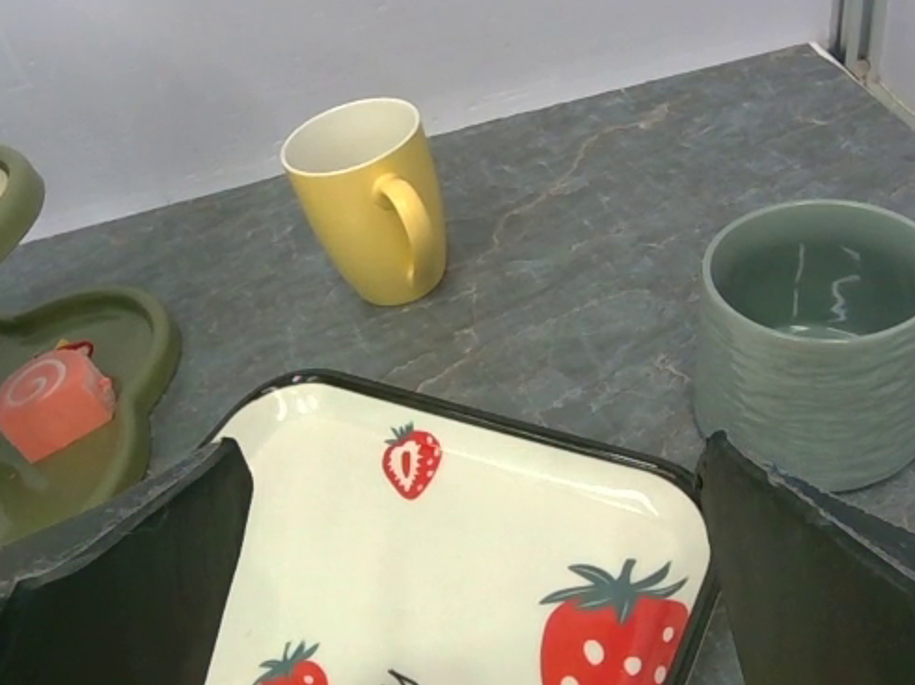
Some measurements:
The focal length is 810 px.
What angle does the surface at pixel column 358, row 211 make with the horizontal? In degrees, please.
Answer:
87°
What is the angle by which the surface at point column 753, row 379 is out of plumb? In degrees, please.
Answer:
4°
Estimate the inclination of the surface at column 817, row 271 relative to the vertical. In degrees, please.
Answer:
21°
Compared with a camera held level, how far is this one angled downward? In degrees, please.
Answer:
41°
